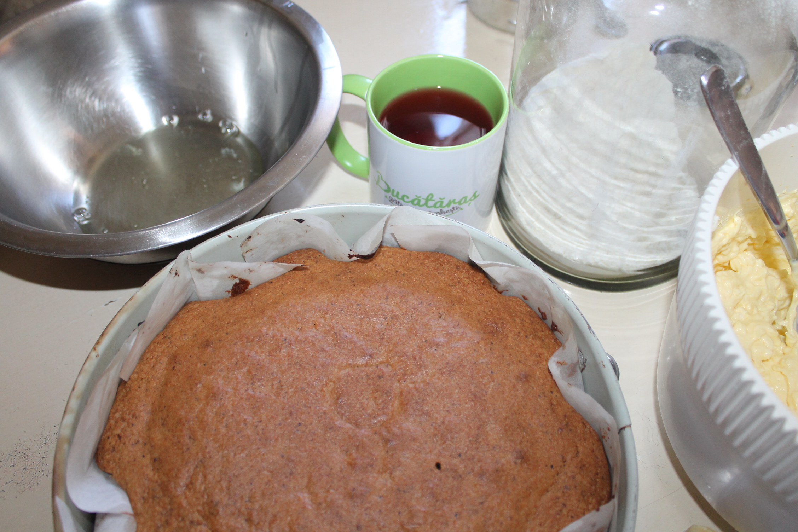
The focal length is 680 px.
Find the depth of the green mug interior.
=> around 41.7 cm
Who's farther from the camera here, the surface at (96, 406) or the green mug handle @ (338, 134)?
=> the green mug handle @ (338, 134)
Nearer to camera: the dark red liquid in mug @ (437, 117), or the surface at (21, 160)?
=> the dark red liquid in mug @ (437, 117)
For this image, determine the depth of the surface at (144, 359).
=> around 34.6 cm
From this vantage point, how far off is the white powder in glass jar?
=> around 37.3 cm
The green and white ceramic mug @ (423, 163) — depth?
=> around 37.2 cm
